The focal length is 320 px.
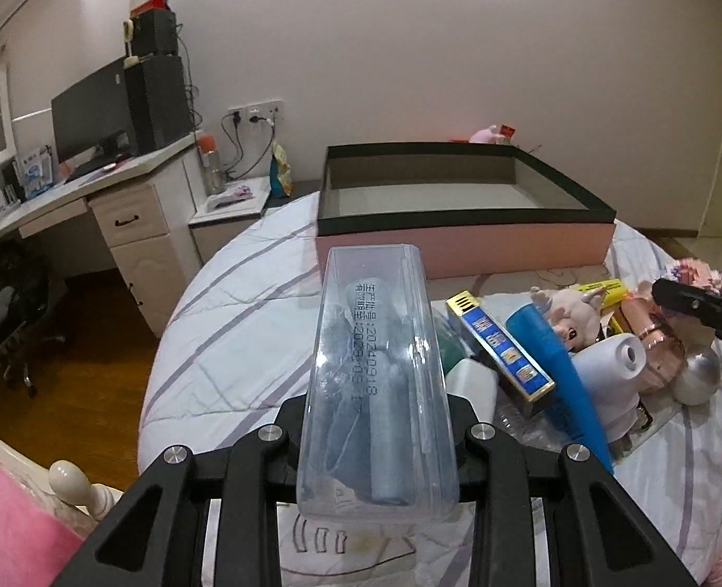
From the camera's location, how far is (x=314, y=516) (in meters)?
0.062

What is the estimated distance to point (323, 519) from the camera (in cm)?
6.3

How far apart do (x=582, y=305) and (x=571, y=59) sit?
1.692 meters

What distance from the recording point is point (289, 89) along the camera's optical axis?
110.2 centimetres

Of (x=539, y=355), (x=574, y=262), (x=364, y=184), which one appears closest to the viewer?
(x=539, y=355)

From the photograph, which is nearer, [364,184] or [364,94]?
[364,184]

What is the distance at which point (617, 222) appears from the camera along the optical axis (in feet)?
1.046

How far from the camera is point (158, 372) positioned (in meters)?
0.181

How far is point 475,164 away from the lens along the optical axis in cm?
40.2

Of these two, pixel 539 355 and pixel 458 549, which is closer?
pixel 458 549

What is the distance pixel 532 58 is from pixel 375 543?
1.687 meters

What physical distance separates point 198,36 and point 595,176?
2128 millimetres

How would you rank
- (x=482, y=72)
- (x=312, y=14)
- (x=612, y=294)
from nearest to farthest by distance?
(x=612, y=294)
(x=312, y=14)
(x=482, y=72)

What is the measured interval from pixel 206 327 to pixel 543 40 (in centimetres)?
170.0

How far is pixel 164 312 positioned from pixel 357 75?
121.8 cm

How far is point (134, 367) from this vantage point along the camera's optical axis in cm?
105.7

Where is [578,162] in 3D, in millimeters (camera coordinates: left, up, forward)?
(-1178, 711, 1352)

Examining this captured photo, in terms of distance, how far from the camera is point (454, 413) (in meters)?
0.089

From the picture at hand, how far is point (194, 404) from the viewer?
0.162m

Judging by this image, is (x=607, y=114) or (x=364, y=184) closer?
(x=364, y=184)

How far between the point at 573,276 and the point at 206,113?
1.444 meters

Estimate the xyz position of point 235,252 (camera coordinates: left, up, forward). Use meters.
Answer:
(0.122, 0.039, 0.294)

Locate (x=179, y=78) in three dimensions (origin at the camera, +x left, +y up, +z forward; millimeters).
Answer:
(728, 837, 907)
